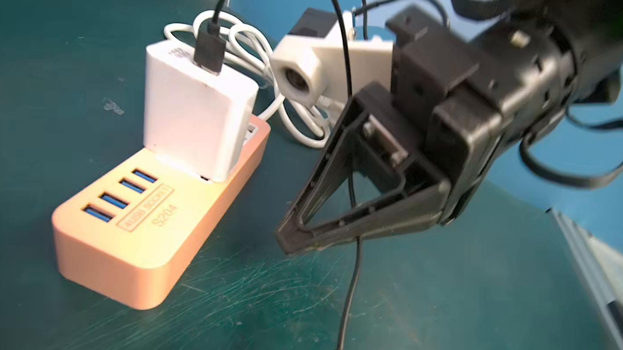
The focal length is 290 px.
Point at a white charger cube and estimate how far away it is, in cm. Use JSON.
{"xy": [200, 104], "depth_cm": 13.9}
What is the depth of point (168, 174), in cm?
15.1
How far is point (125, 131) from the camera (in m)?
0.200
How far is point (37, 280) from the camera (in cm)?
12.3
